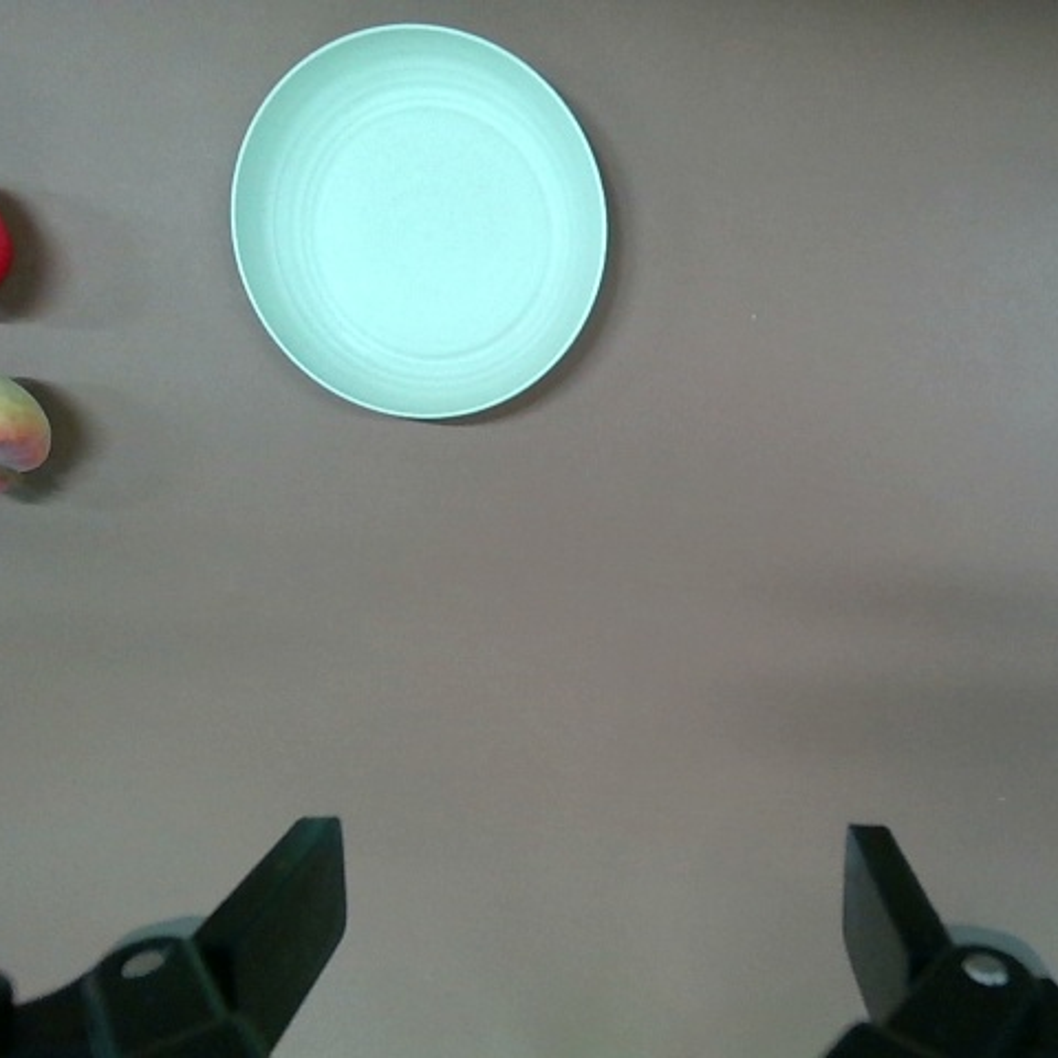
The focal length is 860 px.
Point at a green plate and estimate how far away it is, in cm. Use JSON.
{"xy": [417, 219], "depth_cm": 53.3}
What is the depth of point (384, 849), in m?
0.611
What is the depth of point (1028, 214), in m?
0.533
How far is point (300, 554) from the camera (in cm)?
57.4
